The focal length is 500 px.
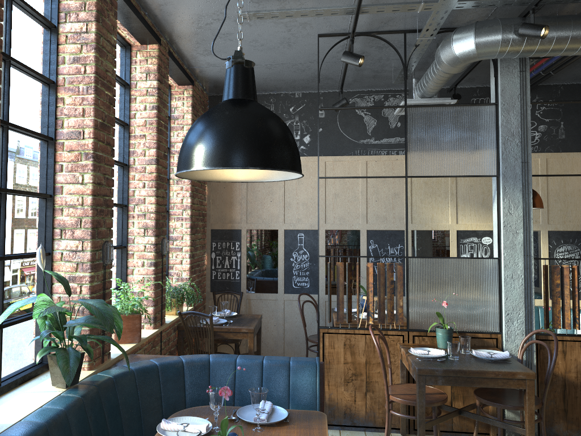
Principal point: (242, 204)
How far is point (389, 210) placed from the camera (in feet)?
19.2

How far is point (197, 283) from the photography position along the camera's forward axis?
222 inches

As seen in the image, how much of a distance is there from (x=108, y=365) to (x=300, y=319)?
324 cm

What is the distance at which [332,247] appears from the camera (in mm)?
5929

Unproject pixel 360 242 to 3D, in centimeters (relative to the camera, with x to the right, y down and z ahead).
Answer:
(138, 44, 589)

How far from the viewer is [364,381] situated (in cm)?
411

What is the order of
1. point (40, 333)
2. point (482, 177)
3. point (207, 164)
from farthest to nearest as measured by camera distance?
point (482, 177) → point (40, 333) → point (207, 164)

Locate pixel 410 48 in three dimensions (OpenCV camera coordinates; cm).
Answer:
(155, -145, 462)

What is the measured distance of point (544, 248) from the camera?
5601 millimetres

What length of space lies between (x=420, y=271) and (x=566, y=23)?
2.06 meters

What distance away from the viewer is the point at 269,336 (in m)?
5.98

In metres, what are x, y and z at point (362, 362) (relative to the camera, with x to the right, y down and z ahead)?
(0.99, 1.30, 4.12)

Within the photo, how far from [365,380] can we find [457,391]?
2.36 feet

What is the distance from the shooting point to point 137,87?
425 centimetres

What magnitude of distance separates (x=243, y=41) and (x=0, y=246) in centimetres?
283

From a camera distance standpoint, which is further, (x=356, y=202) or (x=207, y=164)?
(x=356, y=202)

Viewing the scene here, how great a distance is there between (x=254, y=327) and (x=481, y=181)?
10.4ft

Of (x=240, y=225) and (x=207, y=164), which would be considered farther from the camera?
(x=240, y=225)

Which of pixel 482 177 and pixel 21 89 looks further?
pixel 482 177

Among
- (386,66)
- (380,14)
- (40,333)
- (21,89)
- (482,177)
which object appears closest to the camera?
(21,89)

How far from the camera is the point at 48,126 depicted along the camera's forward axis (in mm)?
3001

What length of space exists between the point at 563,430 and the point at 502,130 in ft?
7.83

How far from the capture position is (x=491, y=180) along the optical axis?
5721 millimetres
